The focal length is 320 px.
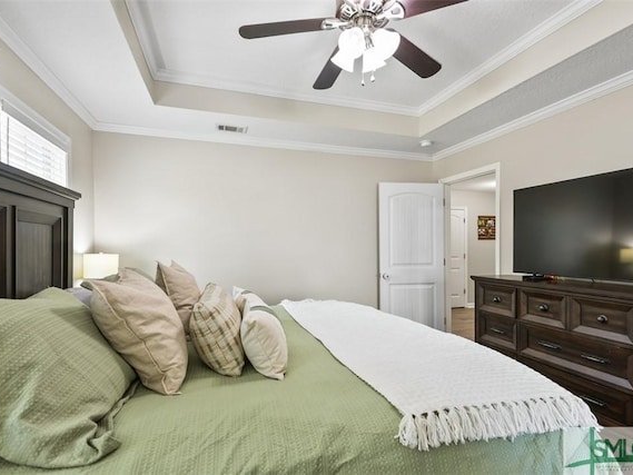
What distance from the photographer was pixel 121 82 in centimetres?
234

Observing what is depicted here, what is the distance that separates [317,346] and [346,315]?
583 millimetres

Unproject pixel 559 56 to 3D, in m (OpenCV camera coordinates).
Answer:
(1.53, -1.15, 2.02)

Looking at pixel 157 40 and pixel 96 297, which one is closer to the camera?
pixel 96 297

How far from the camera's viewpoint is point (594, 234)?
211 centimetres

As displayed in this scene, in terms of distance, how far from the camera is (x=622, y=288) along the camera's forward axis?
1930 millimetres

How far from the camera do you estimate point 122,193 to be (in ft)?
10.4

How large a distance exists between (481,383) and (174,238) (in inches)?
119

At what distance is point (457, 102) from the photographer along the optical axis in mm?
2876

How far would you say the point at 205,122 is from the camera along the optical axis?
10.0ft

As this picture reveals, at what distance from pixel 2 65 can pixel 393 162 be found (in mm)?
3484

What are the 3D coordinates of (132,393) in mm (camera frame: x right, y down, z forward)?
(-600, 510, 1069)

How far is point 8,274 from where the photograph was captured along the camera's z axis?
45.2 inches

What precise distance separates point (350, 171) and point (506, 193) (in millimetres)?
1658

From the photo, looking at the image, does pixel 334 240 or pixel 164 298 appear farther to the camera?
pixel 334 240

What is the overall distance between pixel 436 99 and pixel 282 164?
67.3 inches

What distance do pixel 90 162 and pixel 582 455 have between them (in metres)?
3.85

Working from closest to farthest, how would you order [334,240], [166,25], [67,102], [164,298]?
[164,298], [166,25], [67,102], [334,240]

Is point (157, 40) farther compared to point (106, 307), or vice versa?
point (157, 40)

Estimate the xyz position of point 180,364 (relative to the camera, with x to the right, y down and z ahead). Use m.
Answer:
(-0.47, 0.44, 1.14)

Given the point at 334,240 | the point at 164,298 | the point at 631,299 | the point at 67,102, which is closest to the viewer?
the point at 164,298

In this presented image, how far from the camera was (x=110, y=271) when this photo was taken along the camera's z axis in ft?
8.83

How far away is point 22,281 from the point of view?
125cm
